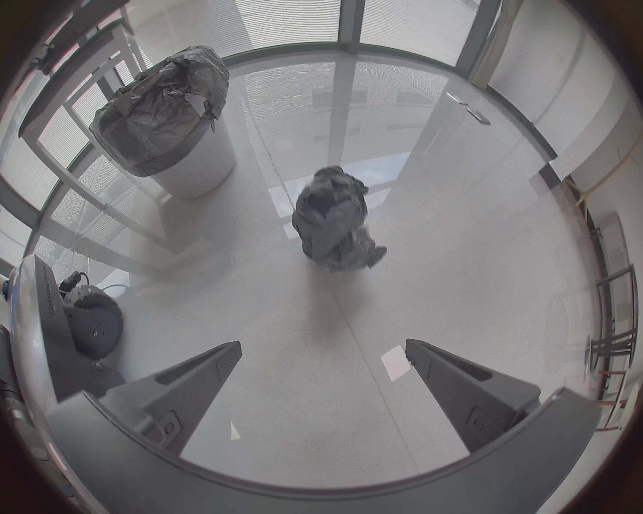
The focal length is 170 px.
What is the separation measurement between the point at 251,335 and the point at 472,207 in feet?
1.798

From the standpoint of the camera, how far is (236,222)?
303 millimetres

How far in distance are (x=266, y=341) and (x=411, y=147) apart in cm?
55.4

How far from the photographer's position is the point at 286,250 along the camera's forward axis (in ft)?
0.947

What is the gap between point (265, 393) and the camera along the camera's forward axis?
8.47 inches

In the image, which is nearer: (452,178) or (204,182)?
(204,182)

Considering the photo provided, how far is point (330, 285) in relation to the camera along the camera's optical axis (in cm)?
27.2

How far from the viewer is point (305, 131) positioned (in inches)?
15.33

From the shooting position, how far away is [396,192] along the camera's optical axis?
334mm

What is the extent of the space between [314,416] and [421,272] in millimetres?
296

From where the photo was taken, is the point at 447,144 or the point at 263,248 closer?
the point at 263,248

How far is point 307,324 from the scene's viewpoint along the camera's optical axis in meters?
0.252

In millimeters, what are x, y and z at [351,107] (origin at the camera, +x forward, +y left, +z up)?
(439, -94, 473)

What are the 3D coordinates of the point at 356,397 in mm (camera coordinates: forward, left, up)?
(216, -54, -215)

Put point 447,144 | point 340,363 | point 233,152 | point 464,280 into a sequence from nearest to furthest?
point 340,363 < point 464,280 < point 233,152 < point 447,144

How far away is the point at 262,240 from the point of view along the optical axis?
0.293 meters

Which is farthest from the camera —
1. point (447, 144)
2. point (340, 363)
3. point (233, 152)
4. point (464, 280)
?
point (447, 144)

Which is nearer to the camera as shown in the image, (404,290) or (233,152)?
(404,290)

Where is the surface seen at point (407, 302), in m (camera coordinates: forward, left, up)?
(0.265, -0.142, -0.075)

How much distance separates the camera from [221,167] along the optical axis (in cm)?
29.0

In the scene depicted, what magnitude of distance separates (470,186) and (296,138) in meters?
0.475

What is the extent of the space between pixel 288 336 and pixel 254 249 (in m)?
0.154

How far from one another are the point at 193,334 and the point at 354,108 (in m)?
0.712
